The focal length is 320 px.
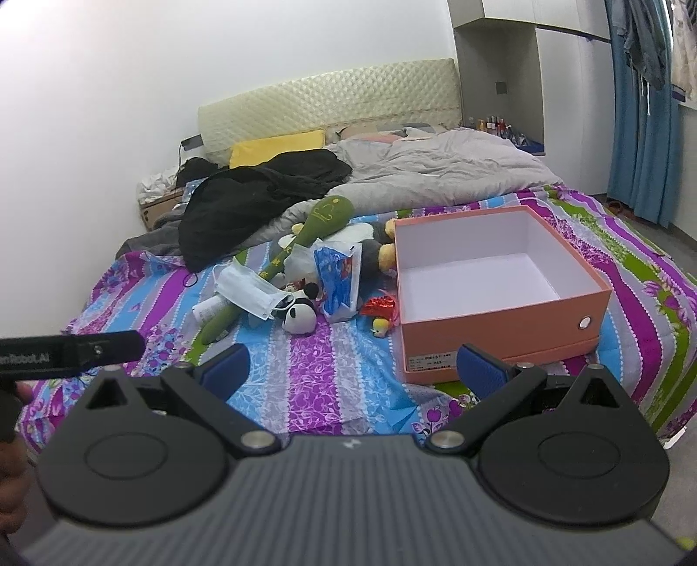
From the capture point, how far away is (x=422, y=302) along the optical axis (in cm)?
61.0

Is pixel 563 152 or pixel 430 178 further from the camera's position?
pixel 563 152

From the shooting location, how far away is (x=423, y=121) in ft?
6.625

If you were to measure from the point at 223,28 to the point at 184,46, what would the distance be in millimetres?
322

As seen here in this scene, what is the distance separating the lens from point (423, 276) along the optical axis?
683mm

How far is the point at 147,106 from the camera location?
176.9cm

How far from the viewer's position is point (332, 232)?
70.2 cm

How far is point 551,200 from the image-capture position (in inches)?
34.81

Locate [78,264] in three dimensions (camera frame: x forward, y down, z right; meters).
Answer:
(1.308, -0.029, -1.525)

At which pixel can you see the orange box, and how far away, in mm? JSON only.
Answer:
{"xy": [505, 322], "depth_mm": 376}

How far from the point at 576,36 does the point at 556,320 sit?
7.216 feet

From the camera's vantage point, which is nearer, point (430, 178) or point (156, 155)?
point (430, 178)

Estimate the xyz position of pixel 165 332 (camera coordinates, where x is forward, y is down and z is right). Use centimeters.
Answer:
(64.9, 14.7, -43.5)

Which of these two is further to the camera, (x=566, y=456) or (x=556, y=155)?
(x=556, y=155)

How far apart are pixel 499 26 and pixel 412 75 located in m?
0.706

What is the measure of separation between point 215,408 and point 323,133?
2125 millimetres

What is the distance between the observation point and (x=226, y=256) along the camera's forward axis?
0.914m

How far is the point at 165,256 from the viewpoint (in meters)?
0.958
